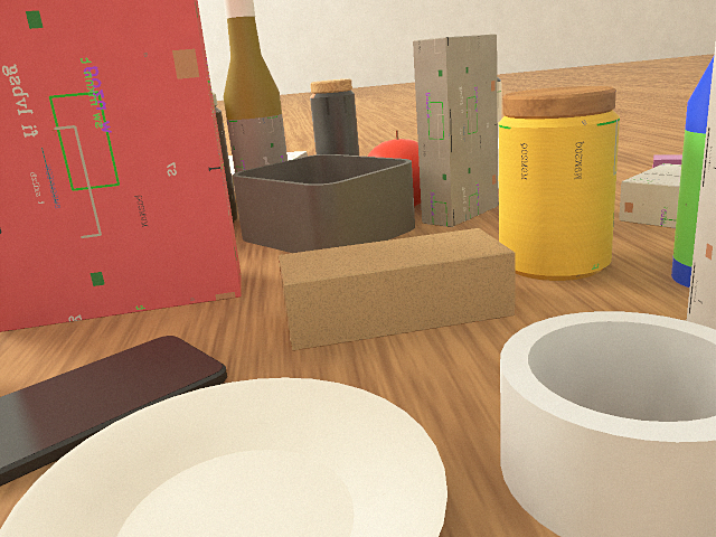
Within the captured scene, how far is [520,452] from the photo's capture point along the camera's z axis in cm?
22.1

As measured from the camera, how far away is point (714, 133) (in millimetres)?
308

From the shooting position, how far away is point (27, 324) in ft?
1.43

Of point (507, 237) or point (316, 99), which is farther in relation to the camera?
point (316, 99)

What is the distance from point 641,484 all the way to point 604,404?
9.0cm

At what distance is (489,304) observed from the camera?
0.38 meters

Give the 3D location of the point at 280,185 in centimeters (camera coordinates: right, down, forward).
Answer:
(-7.0, -7.5, 53.9)

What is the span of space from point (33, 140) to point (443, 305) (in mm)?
292

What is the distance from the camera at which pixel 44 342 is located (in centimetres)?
41.1

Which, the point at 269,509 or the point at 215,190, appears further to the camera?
the point at 215,190

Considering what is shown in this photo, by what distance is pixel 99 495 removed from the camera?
0.782 feet

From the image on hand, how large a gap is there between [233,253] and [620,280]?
0.924ft

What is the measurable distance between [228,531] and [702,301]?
27.4cm

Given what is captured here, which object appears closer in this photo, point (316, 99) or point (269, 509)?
point (269, 509)

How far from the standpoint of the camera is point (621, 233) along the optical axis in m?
0.53

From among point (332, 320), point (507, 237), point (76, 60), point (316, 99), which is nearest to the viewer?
point (332, 320)

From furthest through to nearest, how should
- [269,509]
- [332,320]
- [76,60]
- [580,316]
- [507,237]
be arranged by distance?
1. [507,237]
2. [76,60]
3. [332,320]
4. [580,316]
5. [269,509]

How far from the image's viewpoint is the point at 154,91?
0.40 metres

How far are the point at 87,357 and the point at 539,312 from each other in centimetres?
29.1

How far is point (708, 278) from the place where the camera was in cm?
32.3

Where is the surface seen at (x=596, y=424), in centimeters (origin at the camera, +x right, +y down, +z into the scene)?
(7.7, 5.0, 19.3)

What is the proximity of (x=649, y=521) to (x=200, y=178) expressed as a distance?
344 millimetres

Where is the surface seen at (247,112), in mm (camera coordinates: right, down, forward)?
(-114, -161, 621)
